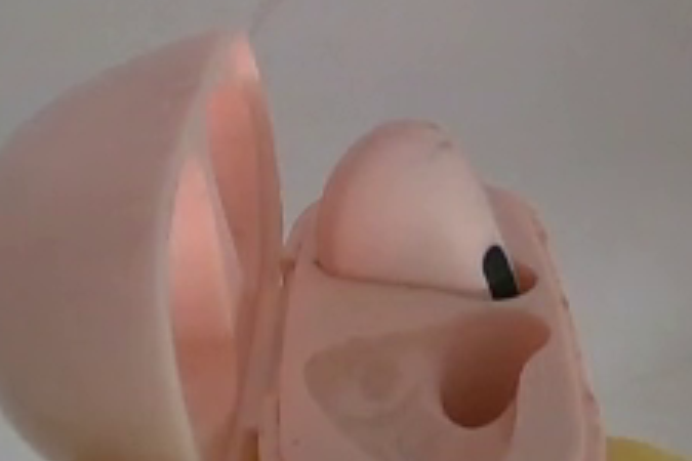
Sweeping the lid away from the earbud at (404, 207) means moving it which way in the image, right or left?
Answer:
Left
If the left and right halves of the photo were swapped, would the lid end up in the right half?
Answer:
Yes
